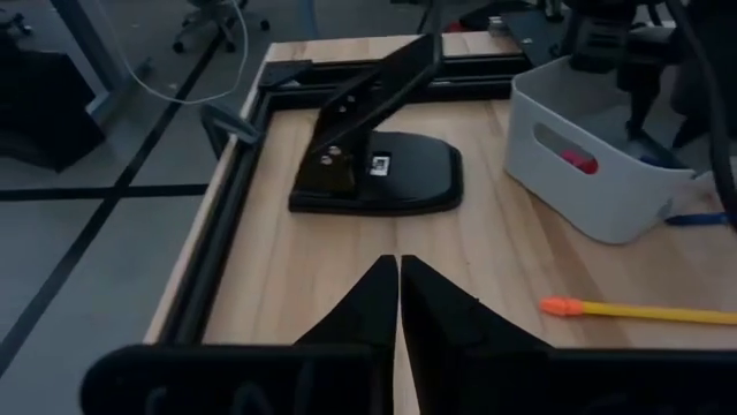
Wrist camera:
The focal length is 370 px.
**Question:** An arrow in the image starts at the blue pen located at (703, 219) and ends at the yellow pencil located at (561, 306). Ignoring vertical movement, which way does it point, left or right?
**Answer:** left

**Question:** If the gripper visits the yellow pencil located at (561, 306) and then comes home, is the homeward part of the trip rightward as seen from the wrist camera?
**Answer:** no

